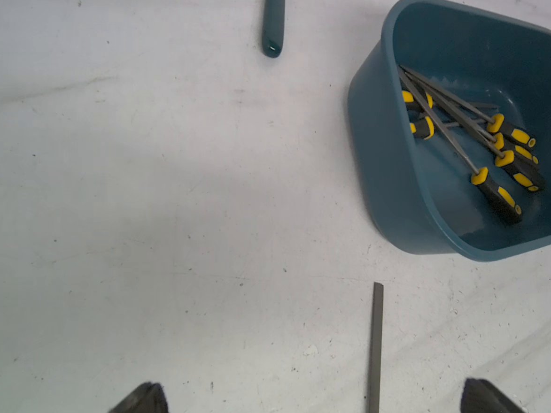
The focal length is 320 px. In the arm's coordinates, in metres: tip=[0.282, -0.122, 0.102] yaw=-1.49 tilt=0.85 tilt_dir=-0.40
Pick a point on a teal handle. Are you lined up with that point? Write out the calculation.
Teal handle: pixel (275, 3)
Going straight down, the gripper lands at: (228, 354)
Error right in the image ≈ 0.017 m
Error up in the image ≈ 0.215 m
Image right, in the arm's axes = (cos(yaw), sin(yaw)) = (cos(-1.49), sin(-1.49)) = (0.081, -0.997)
Image up, in the arm's axes = (-sin(yaw), cos(yaw)) = (0.997, 0.081)
Move = error right · image right + error up · image up = 0.017 · (0.081, -0.997) + 0.215 · (0.997, 0.081) = (0.216, 0.000) m
New position = tip + move = (0.282, -0.122) + (0.216, 0.000) = (0.498, -0.122) m
Length of the move = √(0.216² + 0.000²) = 0.216 m
Lined up (within 0.02 m)? 0.216 ≥ 0.02, so no
